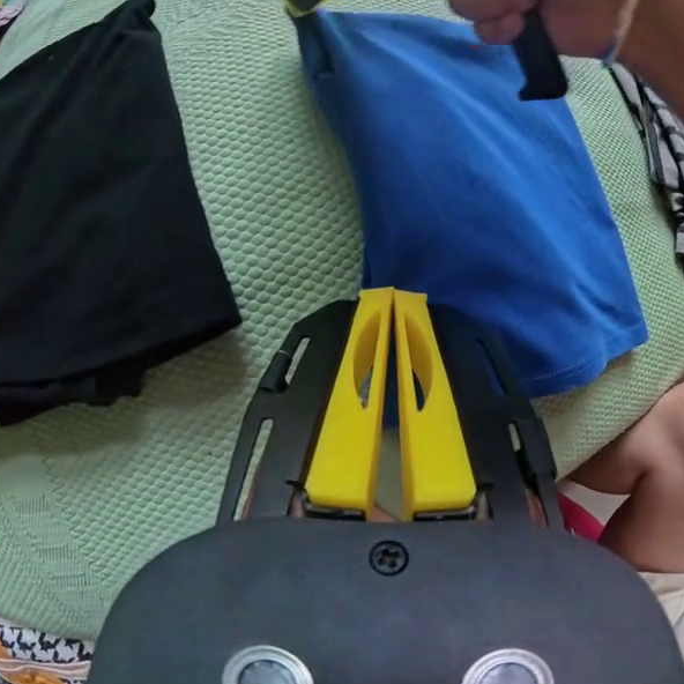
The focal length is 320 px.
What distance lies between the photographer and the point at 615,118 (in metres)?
0.29

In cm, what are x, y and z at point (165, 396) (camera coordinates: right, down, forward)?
(-13.7, 4.4, 23.3)

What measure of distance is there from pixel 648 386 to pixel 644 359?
4.2 cm

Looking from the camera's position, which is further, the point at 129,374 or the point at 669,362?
the point at 669,362

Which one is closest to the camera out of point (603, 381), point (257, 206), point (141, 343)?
point (141, 343)

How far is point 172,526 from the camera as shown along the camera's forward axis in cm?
23.6

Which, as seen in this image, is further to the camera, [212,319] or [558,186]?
[558,186]

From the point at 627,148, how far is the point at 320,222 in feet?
1.52

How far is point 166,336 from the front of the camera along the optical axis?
186 mm

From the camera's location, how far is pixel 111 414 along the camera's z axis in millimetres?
229

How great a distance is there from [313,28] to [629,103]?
50.0 cm

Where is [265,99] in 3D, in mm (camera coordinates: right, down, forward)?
(-73, -201, 225)

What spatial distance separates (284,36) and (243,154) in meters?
0.15

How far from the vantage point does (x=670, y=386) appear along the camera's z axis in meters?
0.31

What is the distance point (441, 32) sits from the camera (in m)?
0.21

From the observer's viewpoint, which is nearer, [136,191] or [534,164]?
[136,191]

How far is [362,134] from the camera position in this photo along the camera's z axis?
0.700 ft

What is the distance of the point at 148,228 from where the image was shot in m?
0.19

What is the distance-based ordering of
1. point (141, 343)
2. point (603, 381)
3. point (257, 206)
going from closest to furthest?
point (141, 343)
point (257, 206)
point (603, 381)

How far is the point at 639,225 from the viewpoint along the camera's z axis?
11.64 inches

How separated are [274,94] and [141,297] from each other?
7.75 inches

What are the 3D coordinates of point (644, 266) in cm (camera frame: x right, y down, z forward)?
(39.0, -9.2, 29.2)

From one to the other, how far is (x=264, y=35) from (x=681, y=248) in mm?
593
